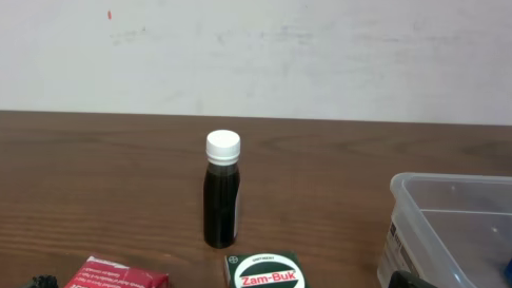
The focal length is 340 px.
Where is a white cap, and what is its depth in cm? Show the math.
Position in the image: (223, 140)
Edges: (223, 130), (223, 165)
Size in pixels = 165 - 130 = 35 px
Physical size ≈ 3.1 cm
Distance from the camera = focal length * physical size / size in pixels = 340 * 3.1 / 35 = 30.1 cm
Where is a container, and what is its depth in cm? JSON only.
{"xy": [469, 219], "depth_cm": 28.4}
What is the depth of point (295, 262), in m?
0.292
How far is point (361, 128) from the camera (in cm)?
58.8
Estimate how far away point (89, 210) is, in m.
0.393
